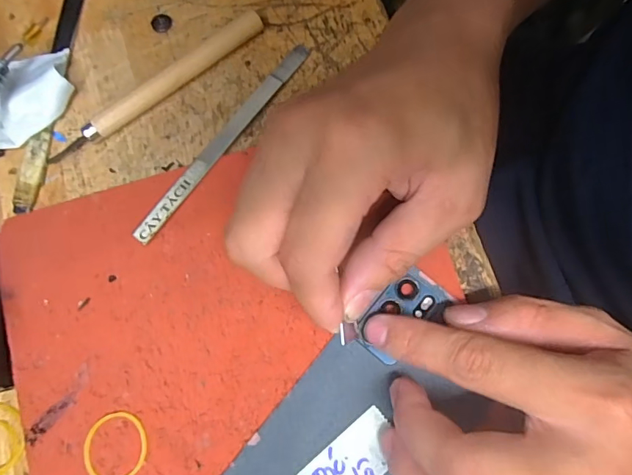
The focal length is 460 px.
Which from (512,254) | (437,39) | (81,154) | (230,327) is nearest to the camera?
(437,39)

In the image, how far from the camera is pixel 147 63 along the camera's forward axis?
0.805ft

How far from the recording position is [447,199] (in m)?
0.174

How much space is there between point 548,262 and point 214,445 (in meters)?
0.285

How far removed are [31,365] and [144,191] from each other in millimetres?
92

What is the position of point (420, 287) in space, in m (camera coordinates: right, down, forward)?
(0.048, 0.023, 0.211)

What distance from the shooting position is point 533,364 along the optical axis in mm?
165

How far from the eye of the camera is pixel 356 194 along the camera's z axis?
151 mm

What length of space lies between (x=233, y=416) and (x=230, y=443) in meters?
0.011

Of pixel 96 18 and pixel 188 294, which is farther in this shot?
pixel 96 18

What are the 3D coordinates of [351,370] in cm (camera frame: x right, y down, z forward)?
(1.6, 5.9, 20.6)

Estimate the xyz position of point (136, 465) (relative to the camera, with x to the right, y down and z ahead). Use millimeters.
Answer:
(-76, 96, 196)

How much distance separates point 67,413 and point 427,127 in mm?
190

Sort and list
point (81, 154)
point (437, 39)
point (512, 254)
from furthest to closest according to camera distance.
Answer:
point (512, 254)
point (81, 154)
point (437, 39)

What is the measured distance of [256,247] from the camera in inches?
6.68

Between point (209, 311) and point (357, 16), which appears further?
point (357, 16)

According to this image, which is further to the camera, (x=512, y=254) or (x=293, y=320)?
(x=512, y=254)

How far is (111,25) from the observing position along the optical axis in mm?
250

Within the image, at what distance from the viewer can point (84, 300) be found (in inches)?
8.35

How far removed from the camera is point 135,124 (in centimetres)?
23.7

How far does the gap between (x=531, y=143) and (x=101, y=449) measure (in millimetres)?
363

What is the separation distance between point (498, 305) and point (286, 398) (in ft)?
0.326

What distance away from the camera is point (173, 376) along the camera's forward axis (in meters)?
0.205
